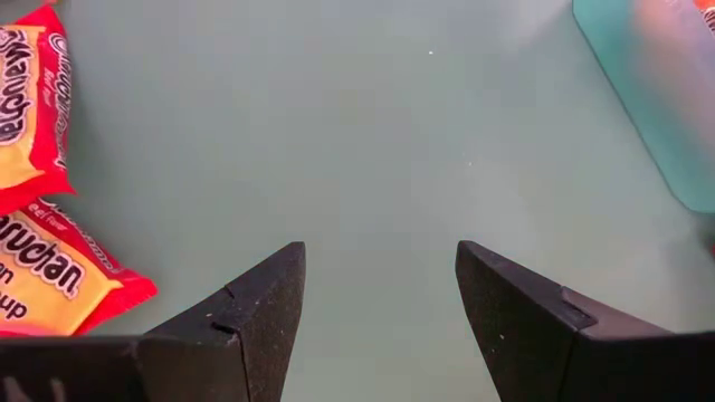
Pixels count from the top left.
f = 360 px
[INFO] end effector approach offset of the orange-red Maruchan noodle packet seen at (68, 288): 4.6cm
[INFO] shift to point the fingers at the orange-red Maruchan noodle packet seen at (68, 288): left: 14.4cm / down: 4.1cm
